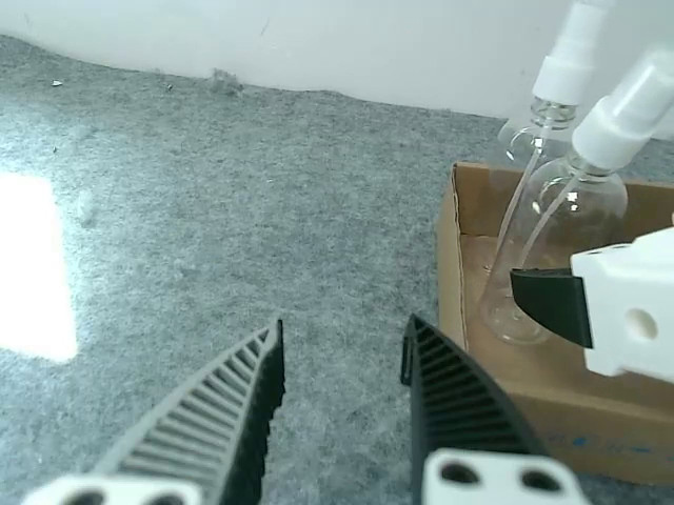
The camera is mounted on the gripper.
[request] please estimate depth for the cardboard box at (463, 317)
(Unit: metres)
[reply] 0.199 m or so.
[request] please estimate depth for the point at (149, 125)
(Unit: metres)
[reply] 0.401 m or so.
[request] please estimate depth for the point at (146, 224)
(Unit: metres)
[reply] 0.312 m or so.
